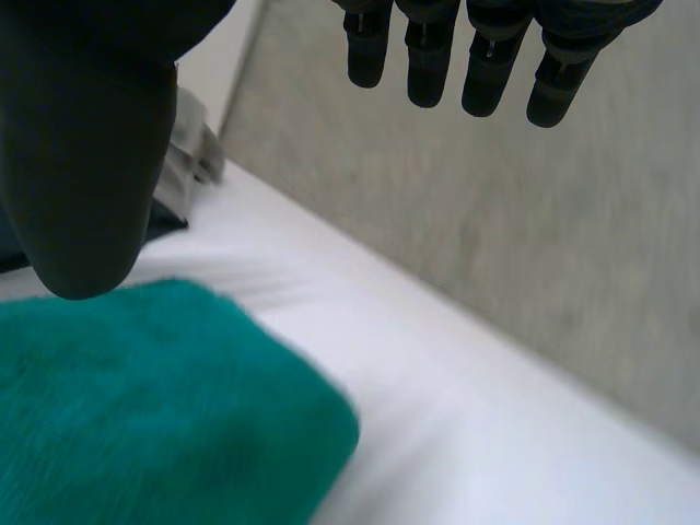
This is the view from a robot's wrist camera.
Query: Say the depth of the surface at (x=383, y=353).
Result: about 17.3 in
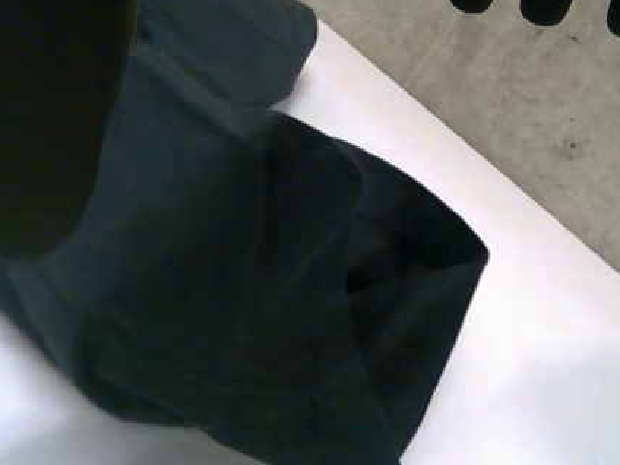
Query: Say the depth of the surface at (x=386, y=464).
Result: about 8.9 in
